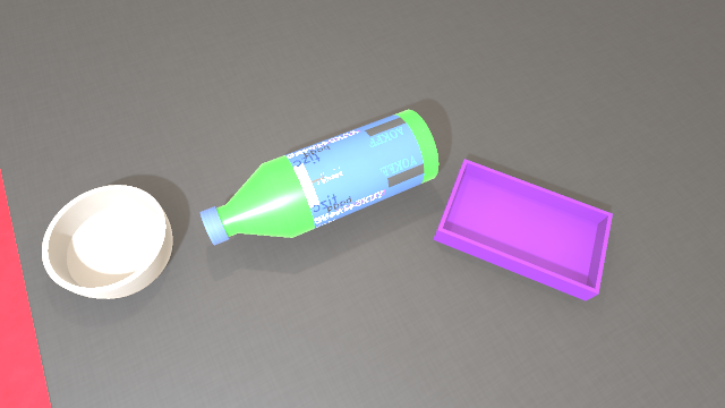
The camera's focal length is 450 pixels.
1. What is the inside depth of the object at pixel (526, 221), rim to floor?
1.8cm
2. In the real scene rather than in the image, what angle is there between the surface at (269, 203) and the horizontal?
38 degrees
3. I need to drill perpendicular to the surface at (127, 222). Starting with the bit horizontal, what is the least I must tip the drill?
90 degrees
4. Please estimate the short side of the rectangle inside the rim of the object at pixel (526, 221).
7.5cm
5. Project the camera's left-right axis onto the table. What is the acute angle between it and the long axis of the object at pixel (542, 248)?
23 degrees
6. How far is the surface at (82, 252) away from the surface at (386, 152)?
27.4cm
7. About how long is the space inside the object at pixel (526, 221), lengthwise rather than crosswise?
13.6cm
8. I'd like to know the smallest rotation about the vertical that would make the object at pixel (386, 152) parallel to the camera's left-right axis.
26 degrees
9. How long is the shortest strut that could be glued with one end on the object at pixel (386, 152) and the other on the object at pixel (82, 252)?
3.1cm
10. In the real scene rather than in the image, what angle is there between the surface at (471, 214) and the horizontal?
0 degrees
